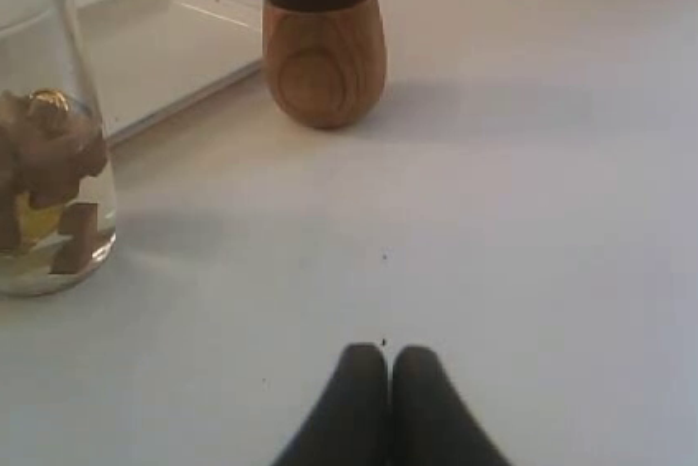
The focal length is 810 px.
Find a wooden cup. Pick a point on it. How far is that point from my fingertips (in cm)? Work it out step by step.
Where the fingertips would meet: pixel (388, 438), depth ≈ 12.0 cm
Wooden cup: pixel (322, 23), depth ≈ 45.7 cm
Ahead = object depth − fingertip depth = 45.7 − 12.0 = 33.7 cm
Right of the fingertips ≈ -3.2 cm
Down from the fingertips ≈ -13.8 cm
Distance = √(ahead² + right² + down²) = √(33.7² + (-3.2)² + (-13.8)²) = 36.6 cm
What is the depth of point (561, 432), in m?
0.306
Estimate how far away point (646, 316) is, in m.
0.356
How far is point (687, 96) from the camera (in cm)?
51.7
